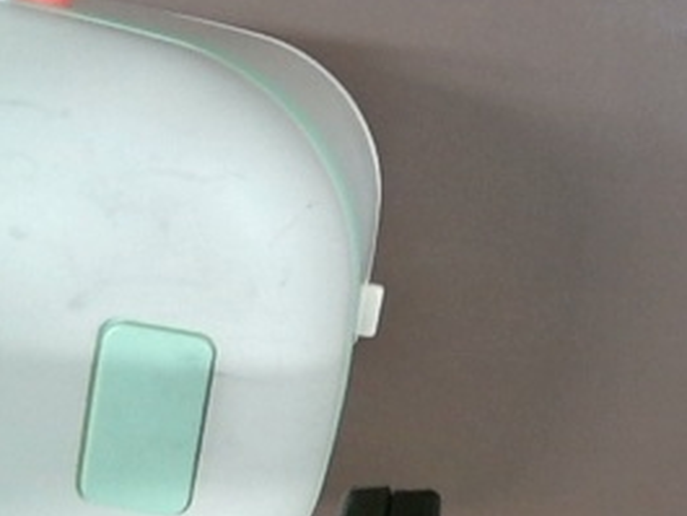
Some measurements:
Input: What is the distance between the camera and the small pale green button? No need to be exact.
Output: 22 cm.
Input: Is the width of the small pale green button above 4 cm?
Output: No.
